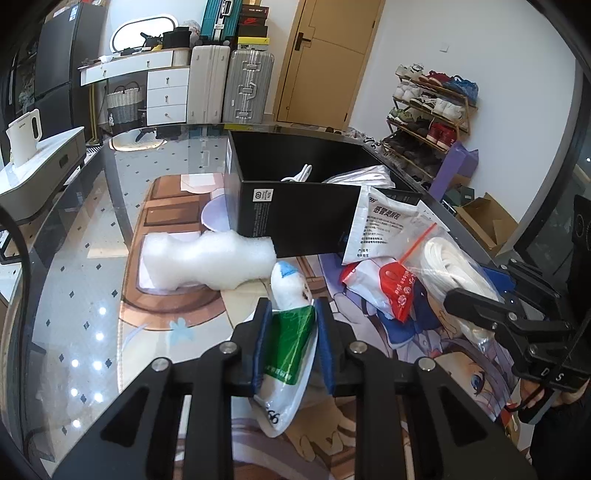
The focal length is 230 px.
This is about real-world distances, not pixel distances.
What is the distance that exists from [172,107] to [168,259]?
1.879m

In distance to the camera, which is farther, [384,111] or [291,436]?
[384,111]

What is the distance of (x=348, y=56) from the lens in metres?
1.778

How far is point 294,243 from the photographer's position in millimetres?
189

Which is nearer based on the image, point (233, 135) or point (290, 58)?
point (233, 135)

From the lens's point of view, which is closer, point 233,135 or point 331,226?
point 331,226

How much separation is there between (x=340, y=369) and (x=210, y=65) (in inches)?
75.32

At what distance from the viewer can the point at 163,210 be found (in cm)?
20.9

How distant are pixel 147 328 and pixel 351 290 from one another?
0.160m

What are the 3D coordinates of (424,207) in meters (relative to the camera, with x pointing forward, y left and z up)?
(0.360, -0.236, 0.069)

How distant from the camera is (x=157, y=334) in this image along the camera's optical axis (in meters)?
0.122

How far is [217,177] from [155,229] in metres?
0.119

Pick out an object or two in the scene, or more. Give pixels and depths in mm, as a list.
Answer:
- small red-and-white printed plastic packet (392,291): 167 mm
- green-and-white plastic pouch (291,332): 106 mm
- lumpy white foam block (207,259): 139 mm

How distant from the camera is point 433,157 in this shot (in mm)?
1382

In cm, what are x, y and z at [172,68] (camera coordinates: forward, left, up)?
(113.4, 92.1, 133.6)

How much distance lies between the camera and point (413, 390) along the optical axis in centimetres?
5.9

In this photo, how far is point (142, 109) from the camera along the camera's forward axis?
4.253ft

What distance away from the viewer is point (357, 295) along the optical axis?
184mm
